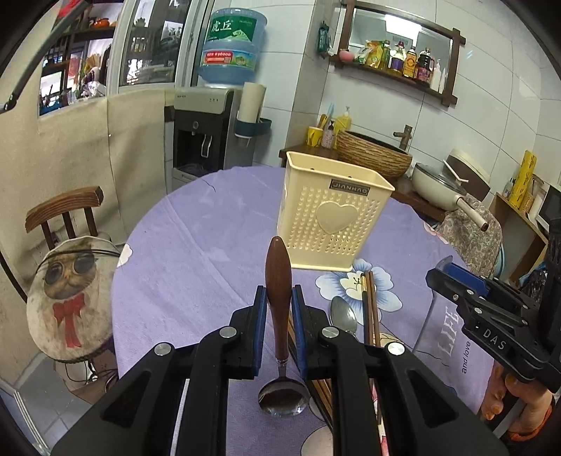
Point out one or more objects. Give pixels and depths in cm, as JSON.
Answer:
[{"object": "wooden-handled spoon", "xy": [279, 281], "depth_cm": 11.2}]

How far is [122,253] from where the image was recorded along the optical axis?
0.271 m

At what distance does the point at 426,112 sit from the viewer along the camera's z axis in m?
0.865

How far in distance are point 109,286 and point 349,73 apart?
4.744 feet

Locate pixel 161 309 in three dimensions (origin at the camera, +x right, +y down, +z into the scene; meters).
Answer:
(-0.143, 0.088, 0.221)

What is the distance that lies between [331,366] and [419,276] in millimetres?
383

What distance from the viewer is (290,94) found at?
82.5cm

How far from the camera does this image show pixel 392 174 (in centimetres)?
82.7

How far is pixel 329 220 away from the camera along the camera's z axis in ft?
0.898

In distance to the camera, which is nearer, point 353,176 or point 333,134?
point 353,176

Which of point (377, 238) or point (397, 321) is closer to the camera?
point (397, 321)

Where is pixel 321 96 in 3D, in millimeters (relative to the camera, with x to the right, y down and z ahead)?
(251, -846, 1092)

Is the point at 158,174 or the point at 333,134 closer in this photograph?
the point at 158,174

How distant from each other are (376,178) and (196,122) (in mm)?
802

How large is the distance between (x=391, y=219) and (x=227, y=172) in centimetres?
46.0

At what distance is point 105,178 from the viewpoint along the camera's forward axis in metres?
0.645

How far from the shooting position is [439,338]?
23.5 cm

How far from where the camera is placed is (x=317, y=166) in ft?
0.964
